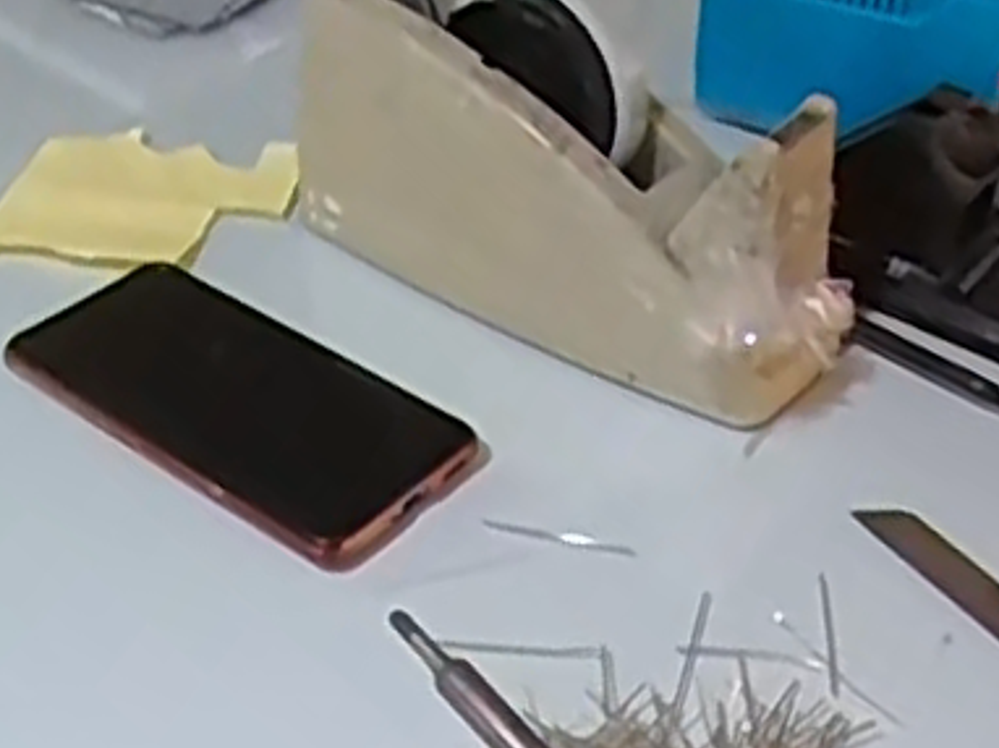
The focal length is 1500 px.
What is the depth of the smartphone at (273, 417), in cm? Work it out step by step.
Edges: (61, 309), (423, 510)
True size across the line of sight ≈ 14.2 cm
Apparent size = √((423 − 61)² + (510 − 309)²) = 414 px
Depth = focal length × true size ÷ apparent size = 1500 × 14.2 ÷ 414 = 51.4 cm
